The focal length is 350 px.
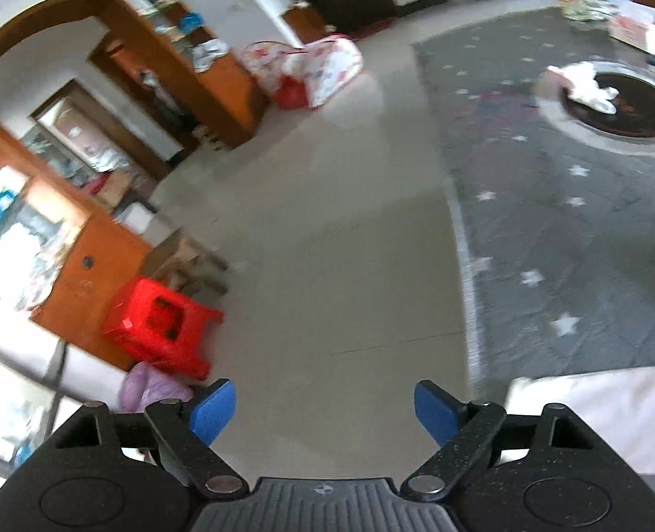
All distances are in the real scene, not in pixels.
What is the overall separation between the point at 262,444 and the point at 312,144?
1931 millimetres

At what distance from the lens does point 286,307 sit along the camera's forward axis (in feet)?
5.035

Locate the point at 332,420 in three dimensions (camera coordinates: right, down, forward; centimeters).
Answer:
(1.6, 52.8, 109.9)

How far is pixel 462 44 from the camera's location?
27.96 inches

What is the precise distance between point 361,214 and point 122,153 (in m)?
3.885

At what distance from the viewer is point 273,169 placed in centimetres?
243.2

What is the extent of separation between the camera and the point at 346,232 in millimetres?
1612

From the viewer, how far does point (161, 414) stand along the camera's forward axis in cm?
8.4

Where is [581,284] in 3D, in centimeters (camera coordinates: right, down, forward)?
(25.7, 1.1, 28.2)

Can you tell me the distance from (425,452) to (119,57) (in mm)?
4650

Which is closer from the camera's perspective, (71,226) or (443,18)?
(71,226)

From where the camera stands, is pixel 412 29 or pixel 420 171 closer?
pixel 420 171

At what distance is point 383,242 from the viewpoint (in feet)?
4.778

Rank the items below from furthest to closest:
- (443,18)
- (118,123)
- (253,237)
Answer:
(118,123) → (443,18) → (253,237)

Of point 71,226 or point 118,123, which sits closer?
point 71,226

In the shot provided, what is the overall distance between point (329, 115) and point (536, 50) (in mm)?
2101

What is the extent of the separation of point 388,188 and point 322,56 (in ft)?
5.349

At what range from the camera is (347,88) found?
2650 millimetres

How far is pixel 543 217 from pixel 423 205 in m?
1.144

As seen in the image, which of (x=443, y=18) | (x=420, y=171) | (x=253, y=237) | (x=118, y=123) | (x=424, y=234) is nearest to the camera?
(x=424, y=234)

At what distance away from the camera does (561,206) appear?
342 mm

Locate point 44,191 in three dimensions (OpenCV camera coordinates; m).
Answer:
(-1.461, -0.435, 1.324)

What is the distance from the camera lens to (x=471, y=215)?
1.344 feet
